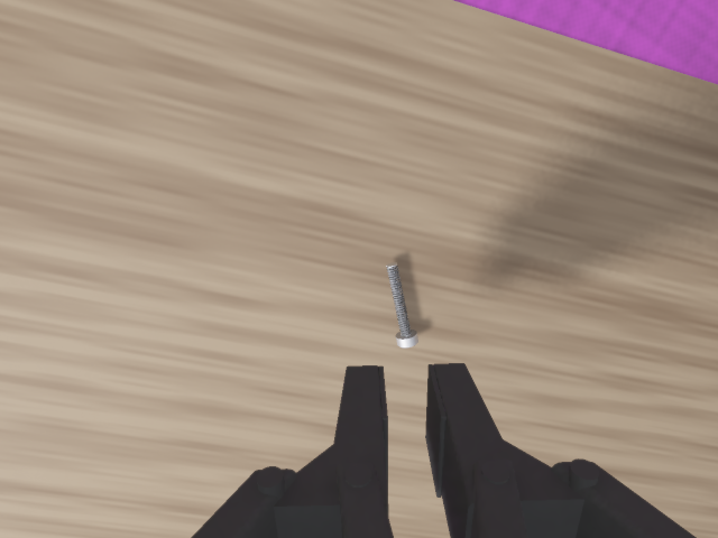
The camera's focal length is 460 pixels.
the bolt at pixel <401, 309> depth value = 6.1 in
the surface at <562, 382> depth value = 6.9 in
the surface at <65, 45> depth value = 5.1 in
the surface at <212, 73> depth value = 5.3 in
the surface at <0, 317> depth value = 5.9 in
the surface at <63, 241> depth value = 5.7 in
